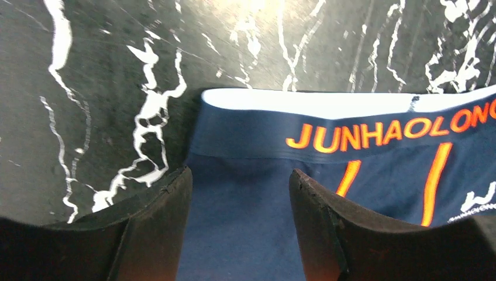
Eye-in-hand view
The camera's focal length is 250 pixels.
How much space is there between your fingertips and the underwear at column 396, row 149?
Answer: 13 centimeters.
